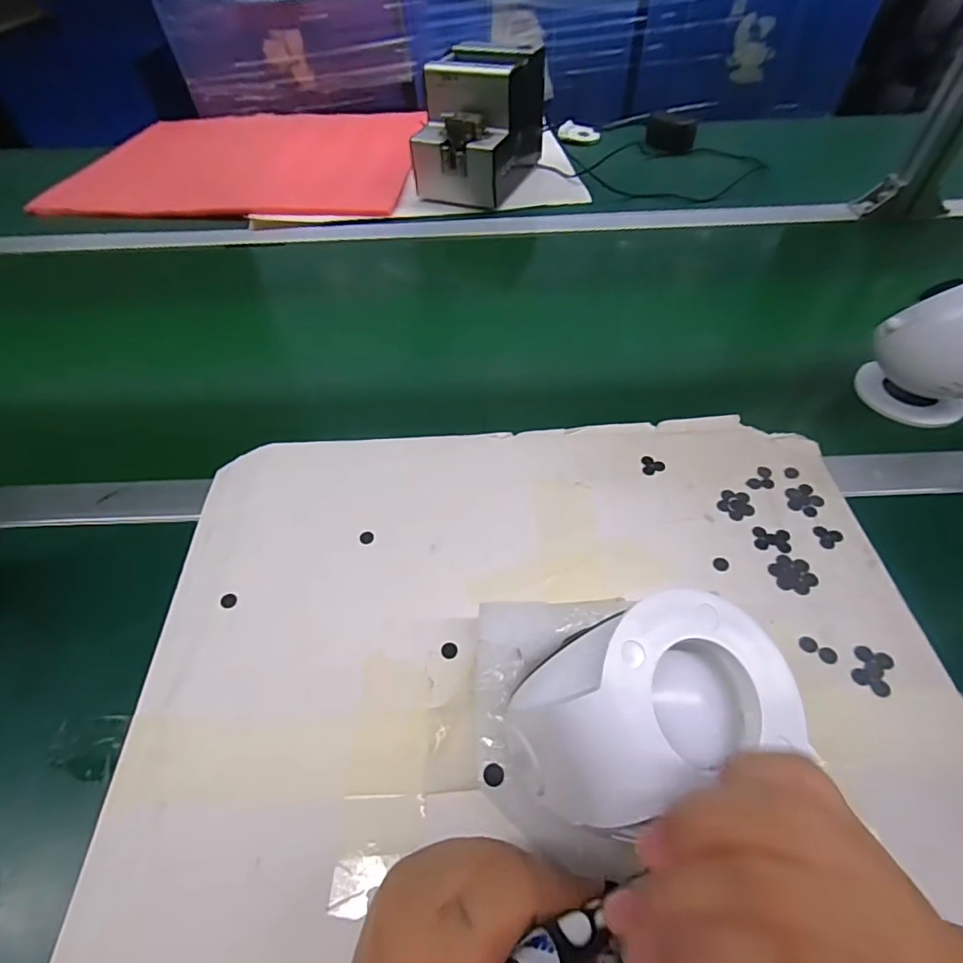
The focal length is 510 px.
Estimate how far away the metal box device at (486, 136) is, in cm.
72.5
